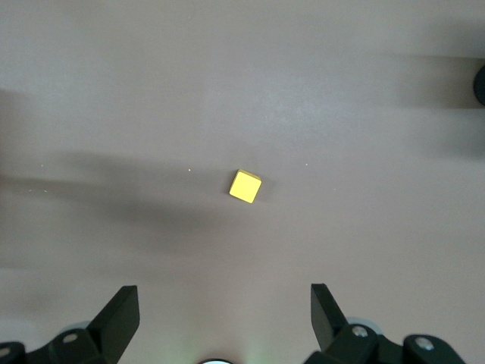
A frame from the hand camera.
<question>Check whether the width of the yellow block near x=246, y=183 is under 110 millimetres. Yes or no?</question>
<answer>yes</answer>
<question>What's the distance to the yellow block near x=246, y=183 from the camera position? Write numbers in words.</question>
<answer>five hundred sixty-nine millimetres</answer>
